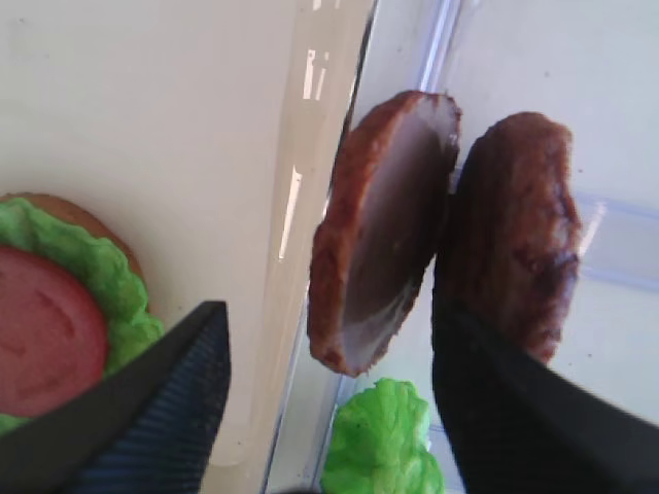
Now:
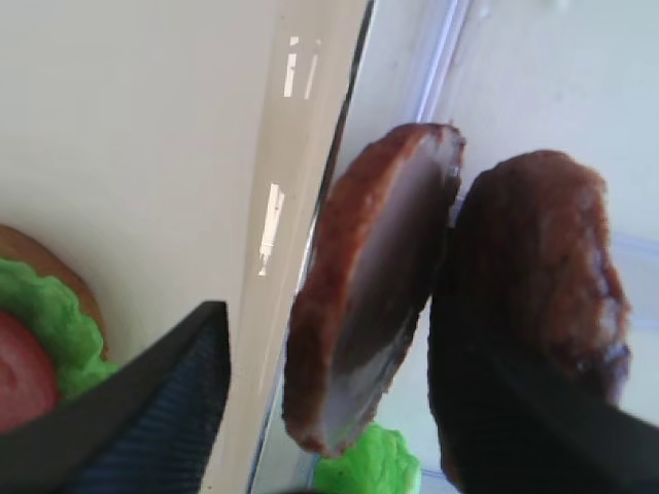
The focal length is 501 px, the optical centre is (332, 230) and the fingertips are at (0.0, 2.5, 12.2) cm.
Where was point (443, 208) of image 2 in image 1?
[443, 173]
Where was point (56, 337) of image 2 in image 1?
[107, 293]
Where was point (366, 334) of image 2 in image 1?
[377, 270]
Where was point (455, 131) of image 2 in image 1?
[450, 99]
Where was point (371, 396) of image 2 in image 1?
[382, 333]
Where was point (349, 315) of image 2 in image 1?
[361, 241]
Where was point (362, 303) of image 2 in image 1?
[371, 234]
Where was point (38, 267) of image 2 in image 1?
[92, 231]
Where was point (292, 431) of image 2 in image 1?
[316, 347]
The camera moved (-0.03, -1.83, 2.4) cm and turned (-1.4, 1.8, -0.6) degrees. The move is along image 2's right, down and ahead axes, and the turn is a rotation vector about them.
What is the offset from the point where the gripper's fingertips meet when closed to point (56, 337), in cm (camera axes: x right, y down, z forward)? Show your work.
Same point in image 1: (107, 293)
Lens distortion: small
With the camera's turn undone = (107, 293) rotated by (1.4, -1.8, 0.6) degrees = (88, 279)
Shift in y = 279 - 337 = -58 px
Pixels from centre = 279 - 230 = 49 px
Depth = (focal length * move down - pixels from centre * move ahead) / shift = (501 * (-1.83) - 49 * 2.4) / (-58) = (-916.83 - 117.6) / (-58) = -1034.43 / (-58) = 17.8 cm
Right of the camera = (x - centre x) * depth / focal length = (56 - 332) * 17.8 / 501 = -9.8 cm
Down from the camera = (y - centre y) * depth / focal length = (337 - 230) * 17.8 / 501 = 3.8 cm
Offset = (right, down, depth) - fingertips = (-9.8, 3.8, 17.8) - (0.0, 2.5, 12.2) = (-9.8, 1.3, 5.6) cm
Is that point where the fingertips would close? no
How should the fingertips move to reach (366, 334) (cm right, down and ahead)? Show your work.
Same point in image 1: (377, 270)
Lens distortion: small
With the camera's turn undone = (377, 270) rotated by (1.4, -1.8, 0.6) degrees = (361, 258)
Shift in y = 258 - 334 = -76 px
Pixels from centre = 258 - 230 = 28 px
Depth = (focal length * move down - pixels from centre * move ahead) / shift = (501 * (-1.83) - 28 * 2.4) / (-76) = (-916.83 - 67.2) / (-76) = -984.03 / (-76) = 12.9 cm
Right of the camera = (x - centre x) * depth / focal length = (366 - 332) * 12.9 / 501 = 0.9 cm
Down from the camera = (y - centre y) * depth / focal length = (334 - 230) * 12.9 / 501 = 2.7 cm
Offset = (right, down, depth) - fingertips = (0.9, 2.7, 12.9) - (0.0, 2.5, 12.2) = (0.9, 0.2, 0.7) cm
Is that point where the fingertips would close? maybe
